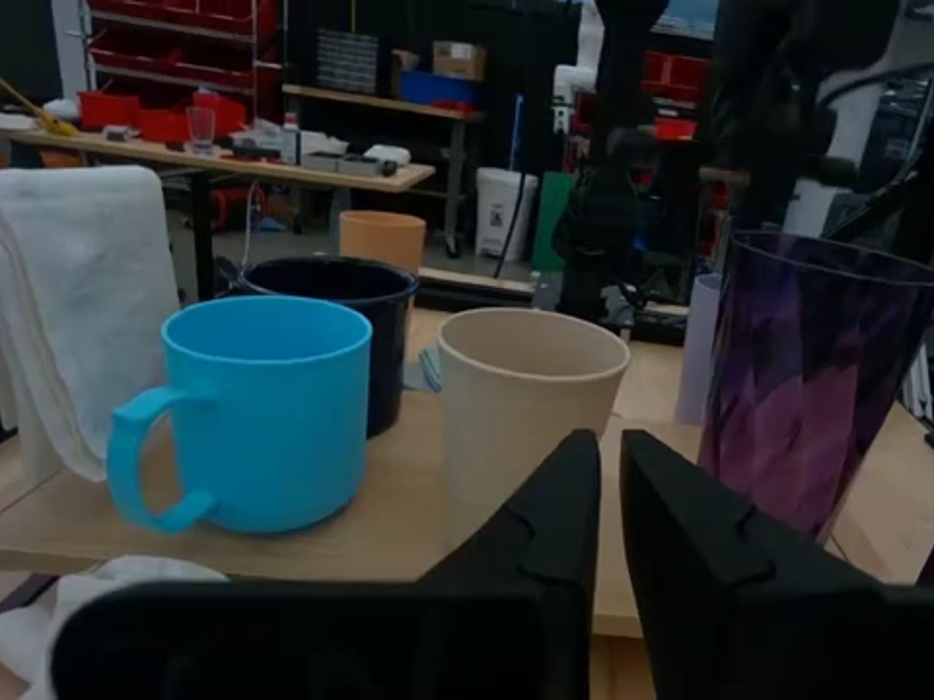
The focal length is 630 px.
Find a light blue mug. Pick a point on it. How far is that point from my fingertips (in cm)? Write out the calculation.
Where the fingertips would meet: pixel (620, 466), depth ≈ 11.0 cm
Light blue mug: pixel (261, 397), depth ≈ 25.3 cm
Ahead = object depth − fingertip depth = 25.3 − 11.0 = 14.3 cm
Right of the fingertips ≈ -13.1 cm
Down from the fingertips ≈ -0.2 cm
Distance = √(ahead² + right² + down²) = √(14.3² + (-13.1)² + (-0.2)²) = 19.4 cm
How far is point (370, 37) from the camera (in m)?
4.763
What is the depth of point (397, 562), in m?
0.291
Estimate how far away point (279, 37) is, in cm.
492.3
